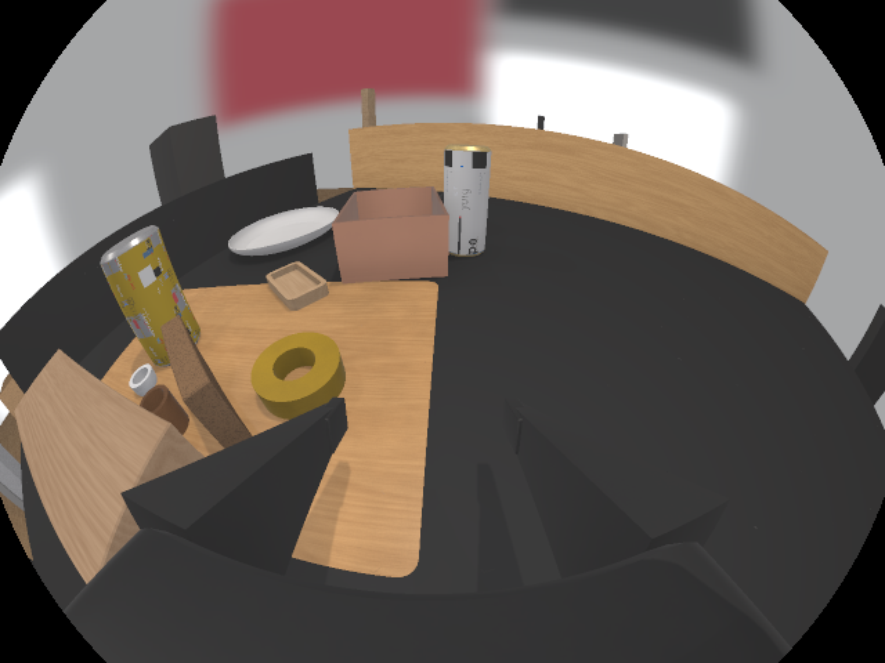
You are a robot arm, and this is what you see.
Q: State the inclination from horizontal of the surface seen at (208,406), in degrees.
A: 90
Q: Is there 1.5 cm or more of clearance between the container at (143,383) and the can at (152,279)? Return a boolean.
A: false
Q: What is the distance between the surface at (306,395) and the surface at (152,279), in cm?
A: 17.8
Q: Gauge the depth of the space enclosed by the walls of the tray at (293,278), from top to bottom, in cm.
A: 0.8
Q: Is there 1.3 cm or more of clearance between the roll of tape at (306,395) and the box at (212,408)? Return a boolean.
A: true
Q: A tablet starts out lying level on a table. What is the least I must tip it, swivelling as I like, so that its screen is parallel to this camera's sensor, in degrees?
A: 51
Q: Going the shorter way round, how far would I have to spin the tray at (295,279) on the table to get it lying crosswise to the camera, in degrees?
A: 43
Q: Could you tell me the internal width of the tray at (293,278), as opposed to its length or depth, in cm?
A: 3.5
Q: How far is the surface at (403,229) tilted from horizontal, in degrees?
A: 90
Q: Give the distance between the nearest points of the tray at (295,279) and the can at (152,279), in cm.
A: 9.4
